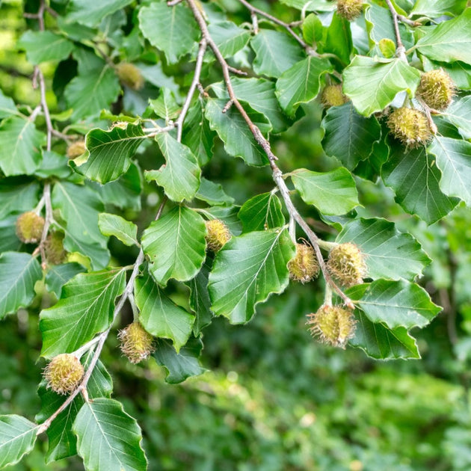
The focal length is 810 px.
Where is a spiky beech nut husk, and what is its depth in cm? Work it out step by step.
Pixel: (332, 325)
Opposite edges: (307, 317), (354, 332)
Span in pixels = sqrt((354 - 307)^2 + (332 - 317)^2) = 49 px
Physical span: about 2.6 cm
Distance = focal length * physical span / span in pixels = 810 * 2.6 / 49 = 43.0 cm
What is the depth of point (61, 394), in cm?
43.2
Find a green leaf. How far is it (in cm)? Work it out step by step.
Pixel: (249, 273)
Opposite edges: (215, 314), (285, 229)
Span in pixels = sqrt((285 - 215)^2 + (314 - 229)^2) = 110 px
Physical span: about 5.8 cm
Distance = focal length * physical span / span in pixels = 810 * 5.8 / 110 = 42.7 cm
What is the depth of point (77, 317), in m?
0.450
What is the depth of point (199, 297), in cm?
46.1
